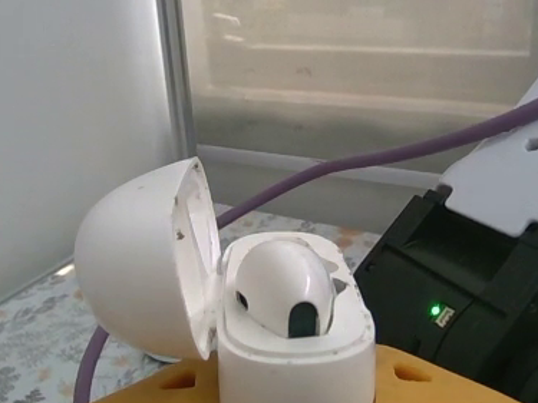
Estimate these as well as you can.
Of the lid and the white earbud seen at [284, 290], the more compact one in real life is the white earbud.
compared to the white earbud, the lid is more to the left in this shot.
